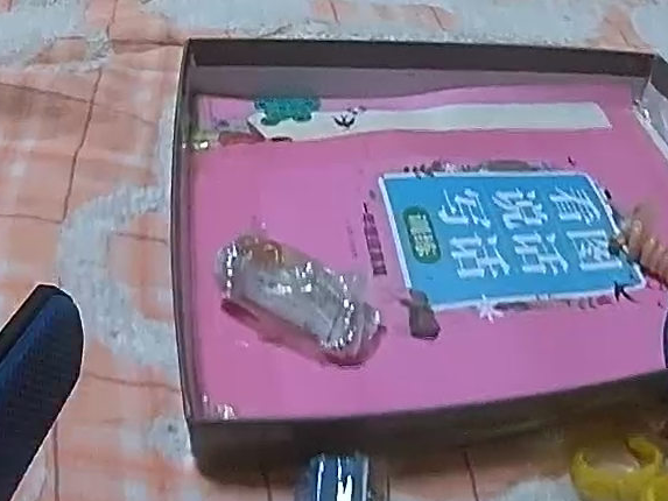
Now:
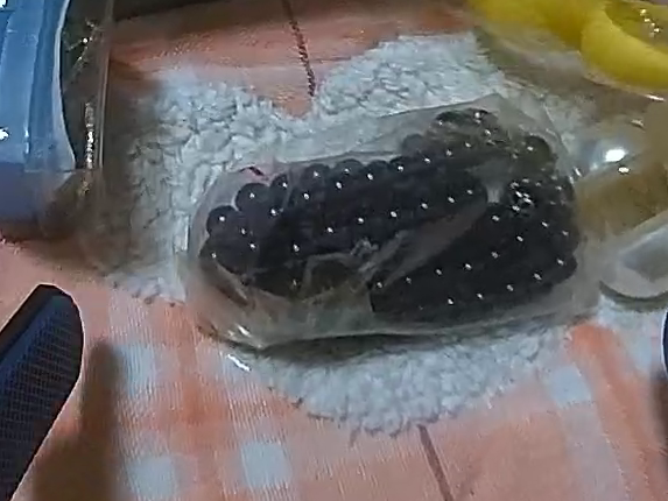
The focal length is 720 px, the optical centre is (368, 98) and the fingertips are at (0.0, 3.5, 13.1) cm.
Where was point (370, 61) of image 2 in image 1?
[511, 495]
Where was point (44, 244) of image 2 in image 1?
out of view
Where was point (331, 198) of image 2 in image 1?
out of view
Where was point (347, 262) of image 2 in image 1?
out of view
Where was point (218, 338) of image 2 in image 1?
out of view
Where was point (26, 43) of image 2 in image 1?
out of view
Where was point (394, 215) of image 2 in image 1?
out of view
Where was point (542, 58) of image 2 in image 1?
out of view
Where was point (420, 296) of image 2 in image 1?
out of view
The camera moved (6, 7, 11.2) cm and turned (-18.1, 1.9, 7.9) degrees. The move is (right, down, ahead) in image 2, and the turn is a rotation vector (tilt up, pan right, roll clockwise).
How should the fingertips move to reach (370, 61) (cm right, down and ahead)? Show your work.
In image 1: (511, 495)
Lens distortion: too large to triangulate
Estimated depth ≈ 16.2 cm
Right of the camera = (x - centre x) · depth / focal length = (370 - 368) · 16.2 / 720 = 0.0 cm
Down from the camera = (y - centre y) · depth / focal length = (61 - 98) · 16.2 / 720 = -0.8 cm
Offset = (right, down, depth) - fingertips = (0.0, -0.8, 16.2) - (0.0, 3.5, 13.1) = (0.0, -4.3, 3.1) cm
Between the fingers? no
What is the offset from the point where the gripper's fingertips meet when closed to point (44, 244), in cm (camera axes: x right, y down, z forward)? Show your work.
In image 1: out of view, so can't triangulate
Estimated depth ≈ 12.8 cm
Right of the camera ≈ -6.3 cm
Down from the camera ≈ 2.8 cm
Offset = (right, down, depth) - fingertips = (-6.3, 2.8, 12.8) - (0.0, 3.5, 13.1) = (-6.3, -0.7, -0.3) cm
Between the fingers? no
